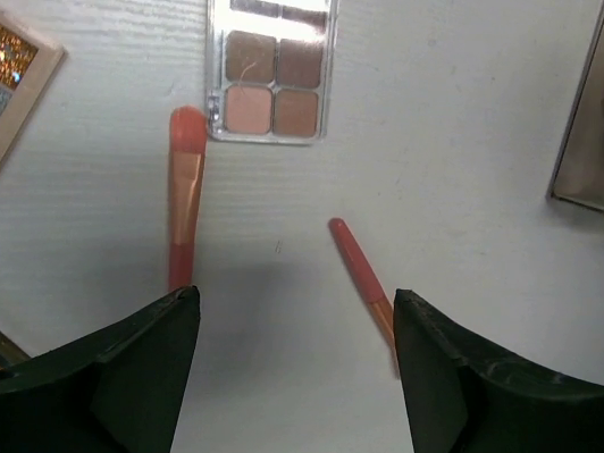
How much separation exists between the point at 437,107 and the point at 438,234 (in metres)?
0.068

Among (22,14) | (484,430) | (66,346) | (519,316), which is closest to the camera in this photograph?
(484,430)

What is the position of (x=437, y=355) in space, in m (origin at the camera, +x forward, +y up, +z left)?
(0.092, -0.027, -0.029)

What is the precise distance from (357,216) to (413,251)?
0.042 metres

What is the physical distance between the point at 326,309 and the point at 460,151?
10.9 cm

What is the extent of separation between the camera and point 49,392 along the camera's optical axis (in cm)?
6.7

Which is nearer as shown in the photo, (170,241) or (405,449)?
(170,241)

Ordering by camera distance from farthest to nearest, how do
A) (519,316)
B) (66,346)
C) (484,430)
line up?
(519,316) > (66,346) > (484,430)

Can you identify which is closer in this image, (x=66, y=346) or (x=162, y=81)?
(x=66, y=346)

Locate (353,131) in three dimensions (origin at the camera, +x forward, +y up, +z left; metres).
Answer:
(0.213, 0.045, -0.025)

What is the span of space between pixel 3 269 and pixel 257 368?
125 millimetres

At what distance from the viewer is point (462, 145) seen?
0.767 feet

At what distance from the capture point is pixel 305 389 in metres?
0.247

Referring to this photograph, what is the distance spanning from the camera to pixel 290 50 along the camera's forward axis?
0.192m

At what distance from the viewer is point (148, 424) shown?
0.105 m

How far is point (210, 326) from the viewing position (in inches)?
8.61

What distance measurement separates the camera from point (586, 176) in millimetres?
258

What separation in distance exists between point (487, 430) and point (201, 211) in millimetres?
159

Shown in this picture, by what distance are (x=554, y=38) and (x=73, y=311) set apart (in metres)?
0.273

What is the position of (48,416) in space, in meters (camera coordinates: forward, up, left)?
(0.066, -0.029, 0.039)

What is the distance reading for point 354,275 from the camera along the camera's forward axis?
0.762ft

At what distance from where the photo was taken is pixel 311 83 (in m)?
0.199
